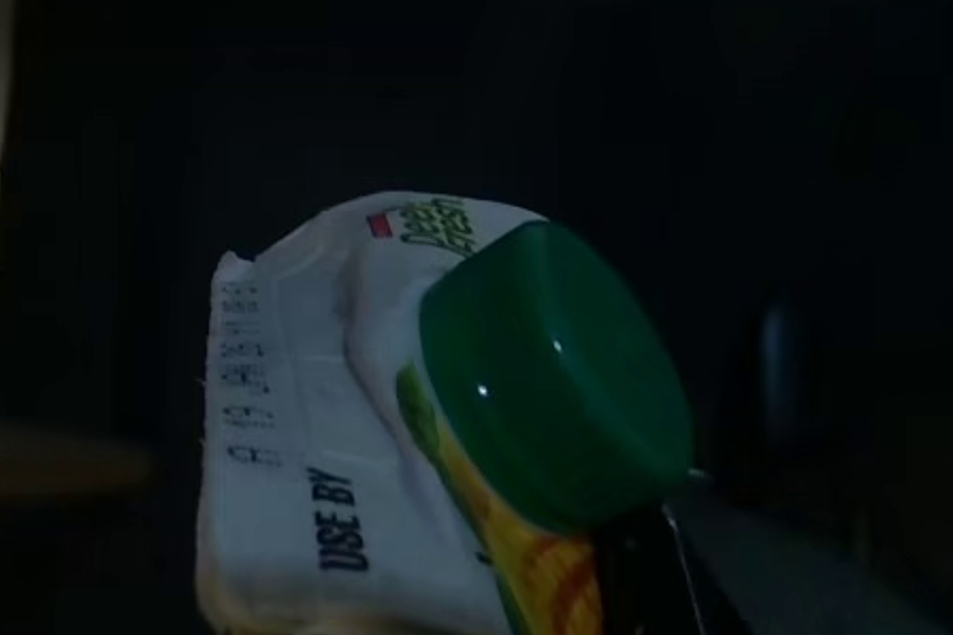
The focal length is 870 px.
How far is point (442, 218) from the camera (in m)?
0.111
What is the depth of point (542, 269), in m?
0.072
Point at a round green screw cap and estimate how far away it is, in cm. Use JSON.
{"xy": [555, 369], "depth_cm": 6.8}
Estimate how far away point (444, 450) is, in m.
0.072
